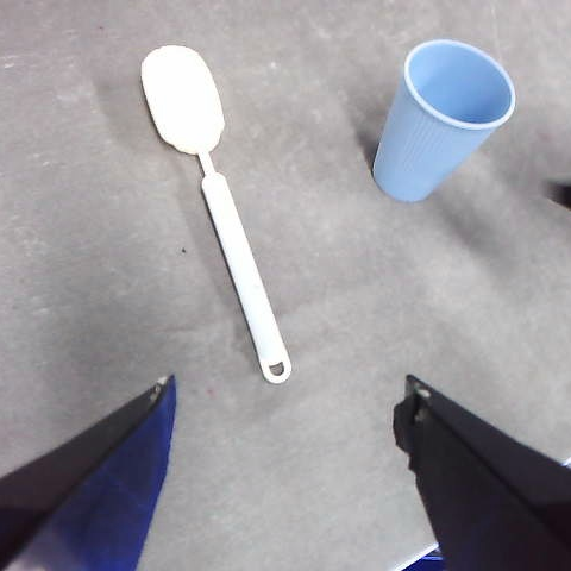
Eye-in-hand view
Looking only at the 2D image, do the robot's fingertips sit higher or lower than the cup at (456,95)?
Lower.

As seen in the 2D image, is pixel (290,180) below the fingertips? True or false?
False.

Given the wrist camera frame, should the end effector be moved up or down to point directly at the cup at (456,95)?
up

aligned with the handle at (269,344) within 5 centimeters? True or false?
False.

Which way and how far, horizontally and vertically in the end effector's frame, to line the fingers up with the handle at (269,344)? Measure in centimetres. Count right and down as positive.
[-1.4, 9.5]

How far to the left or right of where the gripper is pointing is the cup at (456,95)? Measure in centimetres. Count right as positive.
12.8

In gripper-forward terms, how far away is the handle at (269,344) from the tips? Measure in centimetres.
21.7

